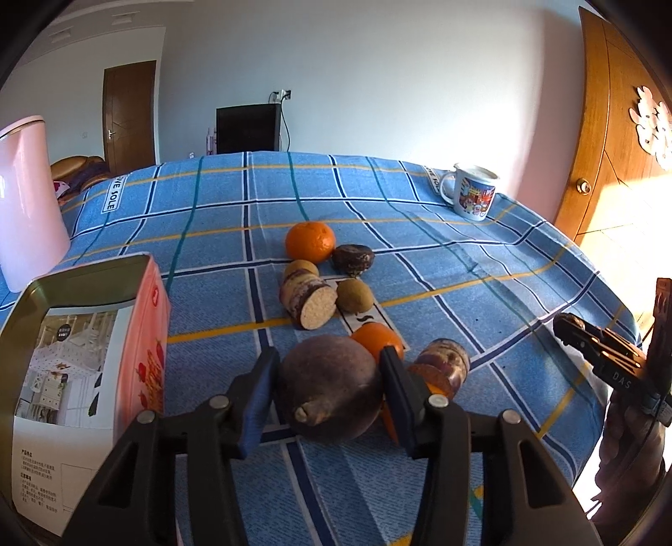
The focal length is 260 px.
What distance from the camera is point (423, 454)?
64 millimetres

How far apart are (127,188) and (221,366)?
367 millimetres

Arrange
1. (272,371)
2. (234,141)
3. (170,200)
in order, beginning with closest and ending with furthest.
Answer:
(272,371)
(170,200)
(234,141)

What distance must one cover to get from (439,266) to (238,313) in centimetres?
20.9

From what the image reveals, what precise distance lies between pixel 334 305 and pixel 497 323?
154 millimetres

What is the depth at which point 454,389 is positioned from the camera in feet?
0.390

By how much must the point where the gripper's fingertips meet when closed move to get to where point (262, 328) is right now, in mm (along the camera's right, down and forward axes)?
(-45, -7, 40)

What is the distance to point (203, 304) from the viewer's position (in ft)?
0.597

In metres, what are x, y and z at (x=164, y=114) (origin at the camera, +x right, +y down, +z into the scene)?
(-2.405, -2.530, 2.532)

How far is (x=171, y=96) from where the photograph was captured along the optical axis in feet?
7.363

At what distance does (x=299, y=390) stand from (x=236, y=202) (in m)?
0.317

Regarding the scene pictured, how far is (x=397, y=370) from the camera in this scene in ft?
0.313

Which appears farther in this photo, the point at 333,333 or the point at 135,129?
the point at 135,129

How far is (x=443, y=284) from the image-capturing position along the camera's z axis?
0.236 metres

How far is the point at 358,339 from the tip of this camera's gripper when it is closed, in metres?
0.022

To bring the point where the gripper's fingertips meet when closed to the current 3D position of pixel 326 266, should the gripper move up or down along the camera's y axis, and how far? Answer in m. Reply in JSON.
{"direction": "up", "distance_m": 0.054}

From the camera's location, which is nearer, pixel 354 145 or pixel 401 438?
pixel 401 438

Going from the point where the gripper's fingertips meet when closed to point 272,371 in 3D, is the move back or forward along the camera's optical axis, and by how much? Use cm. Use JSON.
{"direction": "back", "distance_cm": 3.0}

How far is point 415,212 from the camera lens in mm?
392

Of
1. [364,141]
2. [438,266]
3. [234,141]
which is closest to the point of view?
[438,266]

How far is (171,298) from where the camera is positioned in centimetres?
18.2

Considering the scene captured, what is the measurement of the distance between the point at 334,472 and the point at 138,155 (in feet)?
15.047

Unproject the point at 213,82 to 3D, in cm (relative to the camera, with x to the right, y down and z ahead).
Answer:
(-111.0, -196.6, 168.6)

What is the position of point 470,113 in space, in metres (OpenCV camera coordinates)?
(0.638, -0.786, 0.829)

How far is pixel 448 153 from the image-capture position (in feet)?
3.282

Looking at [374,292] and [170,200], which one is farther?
[170,200]

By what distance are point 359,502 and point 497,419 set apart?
74mm
